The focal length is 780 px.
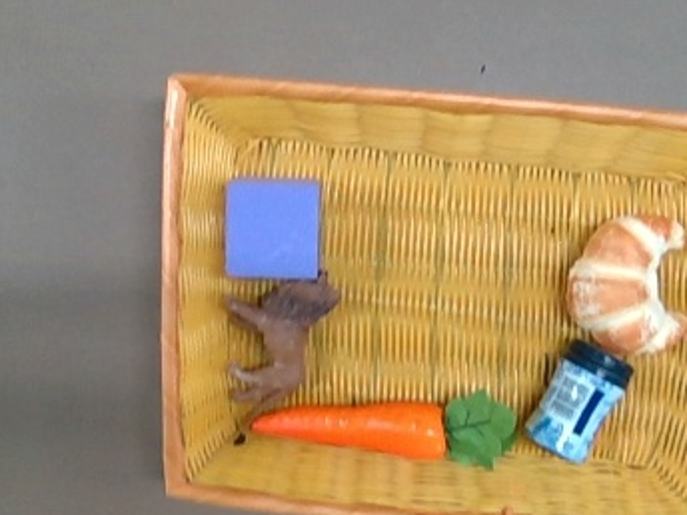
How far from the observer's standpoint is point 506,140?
0.53 meters

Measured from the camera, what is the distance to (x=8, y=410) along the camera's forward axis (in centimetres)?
58.5

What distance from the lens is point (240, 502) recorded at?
0.52 meters

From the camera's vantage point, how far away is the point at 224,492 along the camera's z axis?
0.52m

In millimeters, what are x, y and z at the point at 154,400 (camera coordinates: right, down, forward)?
(-143, 108, 580)

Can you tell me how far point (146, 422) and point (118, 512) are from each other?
7.6 centimetres

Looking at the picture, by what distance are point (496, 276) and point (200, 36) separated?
0.27 meters

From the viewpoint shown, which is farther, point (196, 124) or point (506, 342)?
point (506, 342)

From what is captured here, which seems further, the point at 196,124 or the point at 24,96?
the point at 24,96

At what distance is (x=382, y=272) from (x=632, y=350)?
182mm

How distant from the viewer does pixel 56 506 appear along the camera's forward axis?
1.927 ft

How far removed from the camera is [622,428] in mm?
563

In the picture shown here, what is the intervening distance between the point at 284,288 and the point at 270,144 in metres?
0.10

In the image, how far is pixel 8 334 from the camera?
0.58m

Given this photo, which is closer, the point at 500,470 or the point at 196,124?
the point at 196,124

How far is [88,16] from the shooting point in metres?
0.57

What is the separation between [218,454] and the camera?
547 millimetres

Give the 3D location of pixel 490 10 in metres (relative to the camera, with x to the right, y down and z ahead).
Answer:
(0.103, -0.173, 0.555)

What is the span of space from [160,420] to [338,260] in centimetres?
18.2

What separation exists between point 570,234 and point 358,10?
0.718 ft

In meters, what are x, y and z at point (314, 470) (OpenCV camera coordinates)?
(-0.021, 0.152, 0.541)
